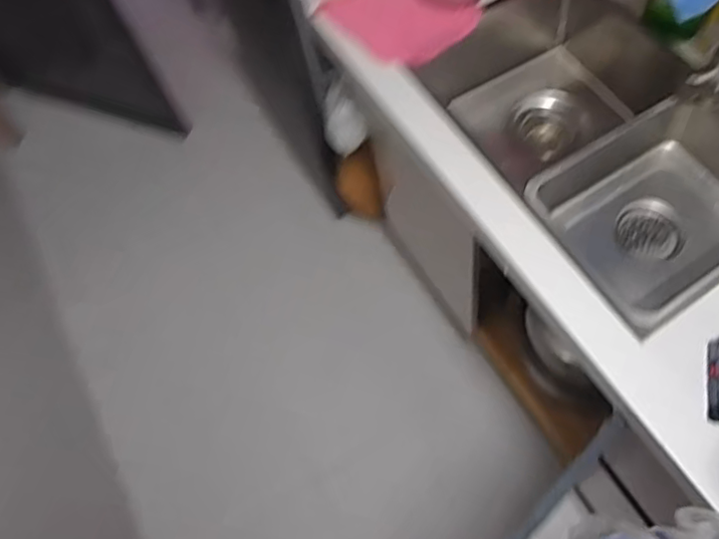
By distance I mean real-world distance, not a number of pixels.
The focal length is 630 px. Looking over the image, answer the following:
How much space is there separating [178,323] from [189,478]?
0.349m

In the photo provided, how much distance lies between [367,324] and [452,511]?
48.5cm

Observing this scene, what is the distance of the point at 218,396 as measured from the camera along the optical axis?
1.618 metres

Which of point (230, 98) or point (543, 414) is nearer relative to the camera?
point (543, 414)

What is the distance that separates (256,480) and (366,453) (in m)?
0.250

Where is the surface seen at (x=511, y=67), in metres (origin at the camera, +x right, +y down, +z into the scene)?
(0.340, -0.450, 1.329)

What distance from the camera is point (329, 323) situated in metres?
1.673

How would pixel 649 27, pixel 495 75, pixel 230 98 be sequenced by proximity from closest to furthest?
pixel 649 27
pixel 495 75
pixel 230 98

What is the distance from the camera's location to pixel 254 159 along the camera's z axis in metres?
2.326

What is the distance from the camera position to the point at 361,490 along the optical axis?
1546 millimetres

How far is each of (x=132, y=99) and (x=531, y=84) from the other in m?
1.515

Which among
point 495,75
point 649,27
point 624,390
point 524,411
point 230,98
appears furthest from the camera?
point 230,98

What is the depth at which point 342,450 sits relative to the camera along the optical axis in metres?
1.585

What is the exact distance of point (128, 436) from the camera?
1570 millimetres

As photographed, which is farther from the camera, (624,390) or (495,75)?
(495,75)

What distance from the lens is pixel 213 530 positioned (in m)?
1.533

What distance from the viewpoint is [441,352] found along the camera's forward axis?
1.608 m

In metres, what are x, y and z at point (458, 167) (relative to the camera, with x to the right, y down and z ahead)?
(0.161, -0.165, 0.983)

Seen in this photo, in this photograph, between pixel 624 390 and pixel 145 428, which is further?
pixel 145 428

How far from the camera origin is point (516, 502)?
1398 millimetres

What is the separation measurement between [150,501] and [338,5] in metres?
1.130

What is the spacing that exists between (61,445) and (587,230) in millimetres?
1202

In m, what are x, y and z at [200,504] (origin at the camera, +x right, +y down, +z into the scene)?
(-0.330, 0.507, 1.552)
